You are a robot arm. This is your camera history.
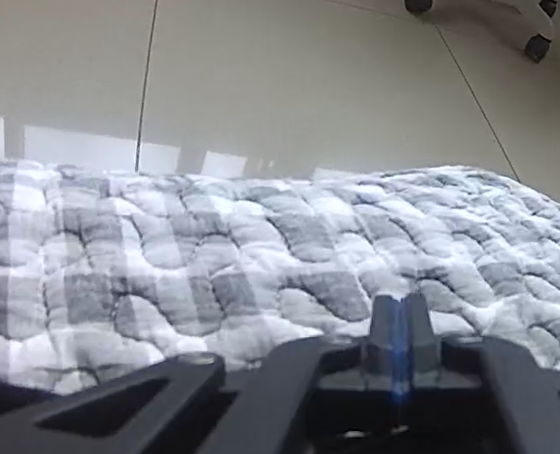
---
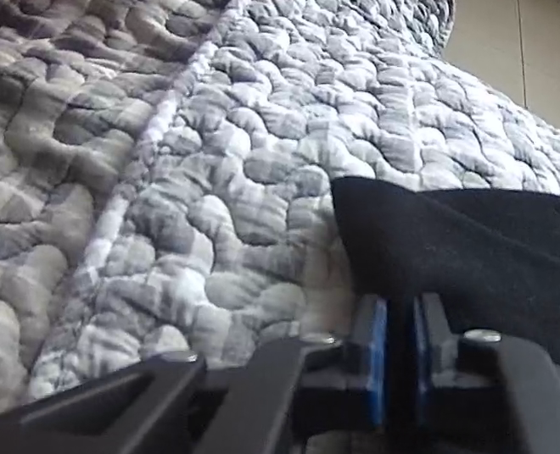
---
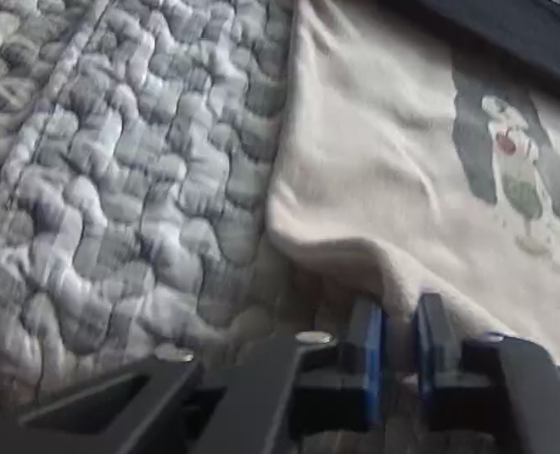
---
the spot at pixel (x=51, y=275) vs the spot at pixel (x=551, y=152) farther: spot at pixel (x=551, y=152)
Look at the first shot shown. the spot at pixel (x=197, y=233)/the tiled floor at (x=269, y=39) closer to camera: spot at pixel (x=197, y=233)
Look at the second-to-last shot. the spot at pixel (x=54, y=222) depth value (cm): 19.4
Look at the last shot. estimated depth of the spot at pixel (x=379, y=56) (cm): 33.6
